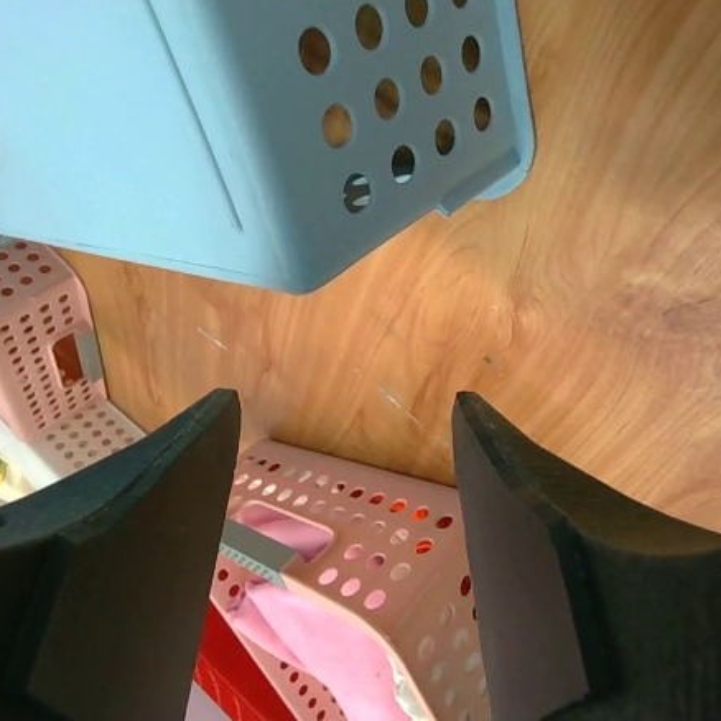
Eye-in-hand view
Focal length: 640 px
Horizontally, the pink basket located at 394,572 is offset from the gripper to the right.
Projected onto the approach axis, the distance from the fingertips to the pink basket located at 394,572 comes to 8 mm.
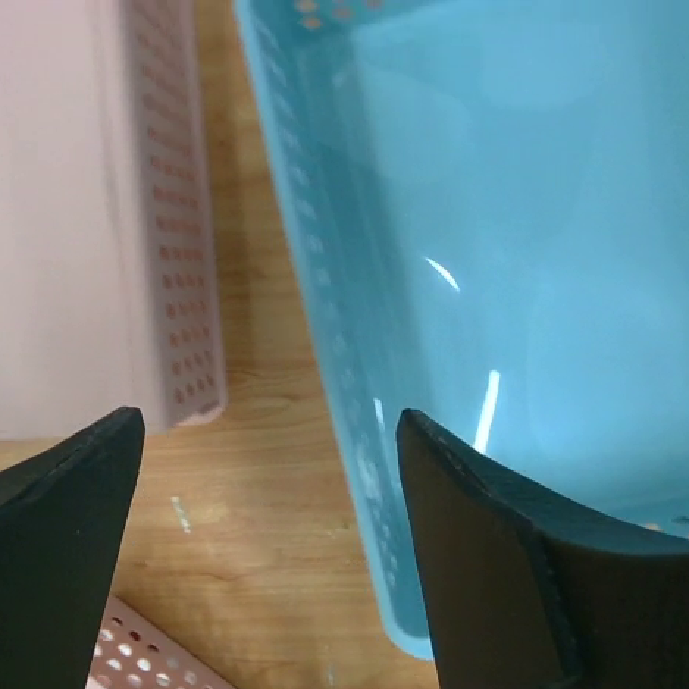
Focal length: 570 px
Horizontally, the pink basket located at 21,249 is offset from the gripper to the left.
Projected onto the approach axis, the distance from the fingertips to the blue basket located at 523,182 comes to 189 mm.
